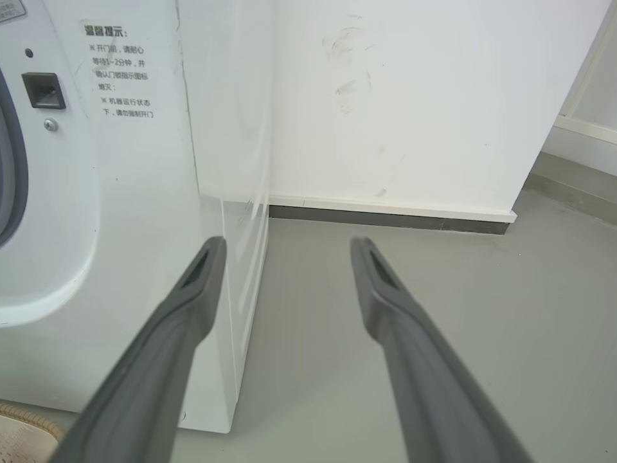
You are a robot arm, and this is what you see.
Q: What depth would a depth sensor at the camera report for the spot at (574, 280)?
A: It's about 838 mm away.
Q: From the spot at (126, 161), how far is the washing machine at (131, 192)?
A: They're about 24 mm apart.
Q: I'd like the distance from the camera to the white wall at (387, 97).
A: That's 764 mm.
